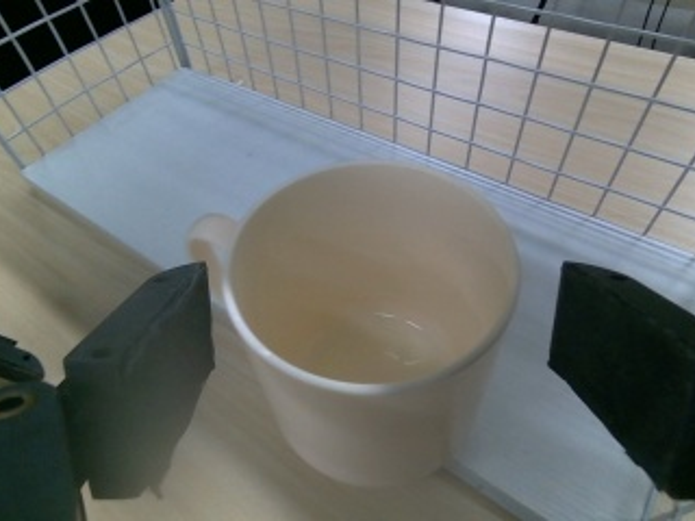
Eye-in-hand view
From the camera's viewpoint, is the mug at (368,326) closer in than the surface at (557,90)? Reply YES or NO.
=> YES
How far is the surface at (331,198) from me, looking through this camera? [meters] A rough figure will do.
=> I'd estimate 0.16m.
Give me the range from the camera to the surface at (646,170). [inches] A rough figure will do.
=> 12in.
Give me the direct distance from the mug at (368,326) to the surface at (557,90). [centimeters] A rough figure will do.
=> approx 26cm
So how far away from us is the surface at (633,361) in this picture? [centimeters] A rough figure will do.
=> It's roughly 8cm from the lens.
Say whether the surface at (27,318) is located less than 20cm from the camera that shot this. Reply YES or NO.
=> NO
